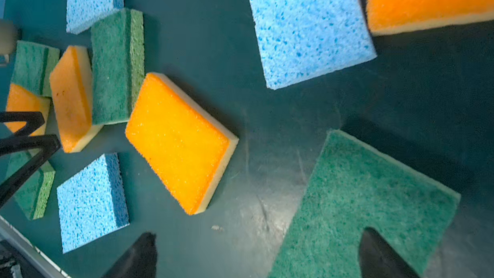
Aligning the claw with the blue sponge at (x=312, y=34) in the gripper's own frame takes 41 millimeters to the right and 42 millimeters up.
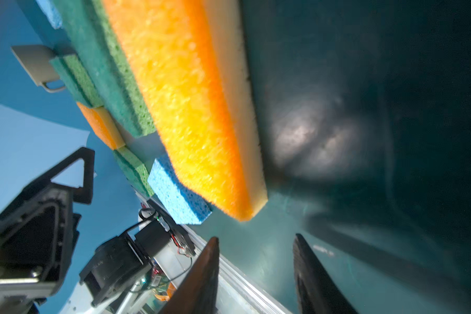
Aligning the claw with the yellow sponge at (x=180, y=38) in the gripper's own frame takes 25 millimeters to the left and 93 millimeters up.
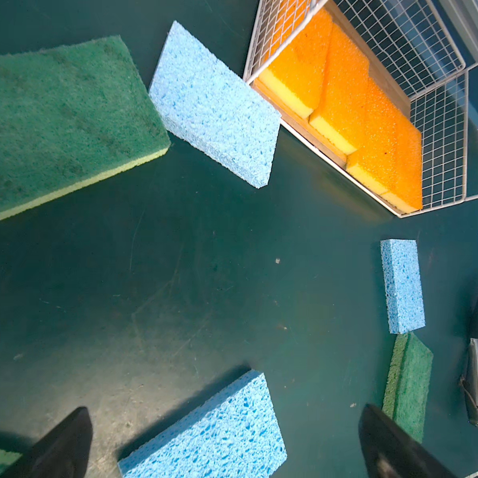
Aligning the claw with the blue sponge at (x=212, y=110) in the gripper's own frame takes 11 millimeters to the left and 87 millimeters up.
